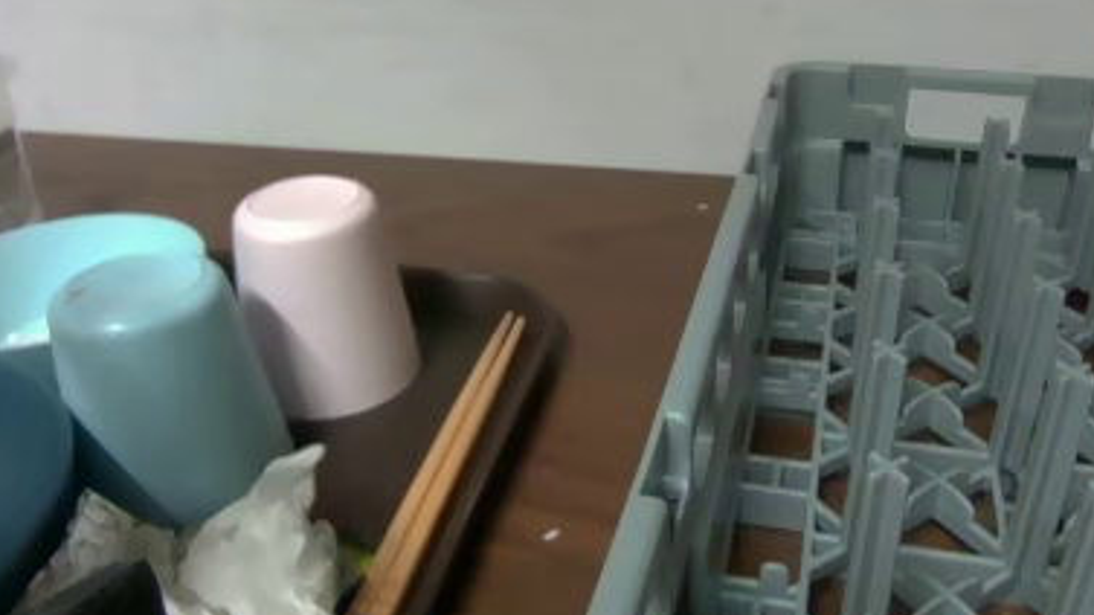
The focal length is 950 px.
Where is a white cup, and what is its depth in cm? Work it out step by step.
Location: (317, 265)
Edges: (291, 178), (353, 413)
Size in pixels = sqrt((353 - 291)^2 + (413 - 178)^2) = 243 px
Real size: about 10.0 cm
Depth = focal length * real size / size in pixels = 950 * 10.0 / 243 = 39.1 cm
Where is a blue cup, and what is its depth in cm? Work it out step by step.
Location: (169, 395)
Edges: (79, 422), (254, 352)
Size in pixels = sqrt((254 - 79)^2 + (422 - 352)^2) = 188 px
Real size: about 6.0 cm
Depth = focal length * real size / size in pixels = 950 * 6.0 / 188 = 30.3 cm
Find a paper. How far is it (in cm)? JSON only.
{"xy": [251, 572], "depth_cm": 27.5}
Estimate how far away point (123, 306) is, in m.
0.31
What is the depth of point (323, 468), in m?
0.36
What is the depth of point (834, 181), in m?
0.49
